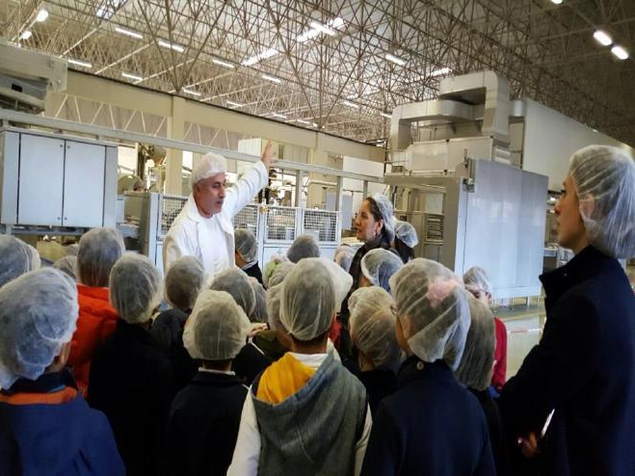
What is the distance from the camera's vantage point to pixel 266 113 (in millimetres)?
17592

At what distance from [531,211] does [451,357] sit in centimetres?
591

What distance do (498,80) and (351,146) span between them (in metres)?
6.49

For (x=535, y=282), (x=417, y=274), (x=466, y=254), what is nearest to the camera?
(x=417, y=274)

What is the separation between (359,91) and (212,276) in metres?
12.9

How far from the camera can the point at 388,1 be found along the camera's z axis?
1120cm

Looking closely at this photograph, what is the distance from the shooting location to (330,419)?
3.65ft

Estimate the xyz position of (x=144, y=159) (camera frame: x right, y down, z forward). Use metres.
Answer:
(-1.78, -0.81, 4.69)

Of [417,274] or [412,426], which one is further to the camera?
[417,274]

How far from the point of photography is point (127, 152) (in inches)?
529

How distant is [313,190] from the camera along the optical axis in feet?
31.5

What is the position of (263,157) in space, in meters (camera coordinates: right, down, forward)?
(-0.35, -0.52, 2.96)

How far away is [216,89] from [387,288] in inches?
626

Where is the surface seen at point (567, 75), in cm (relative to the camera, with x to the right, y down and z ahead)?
(801, -521, 1466)

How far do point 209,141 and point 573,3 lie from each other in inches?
475

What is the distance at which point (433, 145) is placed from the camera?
644cm

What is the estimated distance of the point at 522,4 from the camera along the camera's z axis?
11.0 meters

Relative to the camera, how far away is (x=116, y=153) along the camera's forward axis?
290cm

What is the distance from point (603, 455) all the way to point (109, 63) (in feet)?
53.5

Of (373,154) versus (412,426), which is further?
(373,154)

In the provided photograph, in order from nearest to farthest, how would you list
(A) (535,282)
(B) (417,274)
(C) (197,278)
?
(B) (417,274) → (C) (197,278) → (A) (535,282)

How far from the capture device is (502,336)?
2.04m
